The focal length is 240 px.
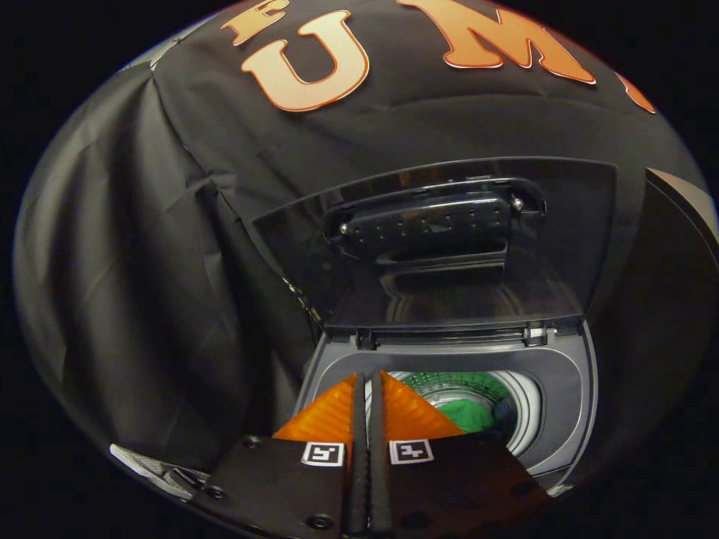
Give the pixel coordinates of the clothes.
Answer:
[474, 413]

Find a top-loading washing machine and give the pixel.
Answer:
[567, 420]

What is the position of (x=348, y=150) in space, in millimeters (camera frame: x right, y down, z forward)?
(-28, -322, 506)

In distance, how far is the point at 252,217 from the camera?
654 millimetres

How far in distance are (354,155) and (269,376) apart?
862 millimetres

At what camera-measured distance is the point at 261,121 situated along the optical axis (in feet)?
1.609

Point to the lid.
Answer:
[540,248]

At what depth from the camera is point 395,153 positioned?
0.474m

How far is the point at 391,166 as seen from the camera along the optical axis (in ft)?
1.651

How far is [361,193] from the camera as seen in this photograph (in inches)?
7.79

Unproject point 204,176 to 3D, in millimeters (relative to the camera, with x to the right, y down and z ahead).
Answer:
(-444, -306, 532)

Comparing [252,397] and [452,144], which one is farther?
[252,397]

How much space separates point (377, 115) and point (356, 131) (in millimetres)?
67

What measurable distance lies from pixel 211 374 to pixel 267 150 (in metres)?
0.787

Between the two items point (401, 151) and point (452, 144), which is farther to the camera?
point (401, 151)

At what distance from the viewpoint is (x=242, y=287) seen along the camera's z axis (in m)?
0.704

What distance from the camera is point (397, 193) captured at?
0.190 m

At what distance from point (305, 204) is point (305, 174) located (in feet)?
1.452

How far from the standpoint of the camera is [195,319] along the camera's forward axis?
56.1cm

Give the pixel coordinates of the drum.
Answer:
(526, 404)

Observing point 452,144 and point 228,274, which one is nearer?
point 452,144
